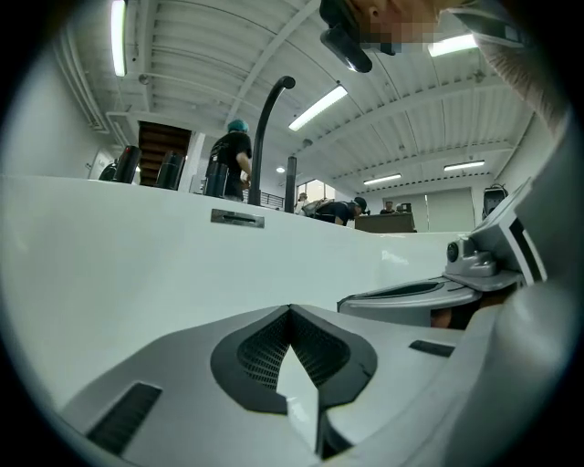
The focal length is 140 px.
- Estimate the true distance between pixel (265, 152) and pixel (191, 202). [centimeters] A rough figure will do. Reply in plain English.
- It's about 375 cm.
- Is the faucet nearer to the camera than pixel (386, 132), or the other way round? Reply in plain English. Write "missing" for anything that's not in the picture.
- The faucet, I think.
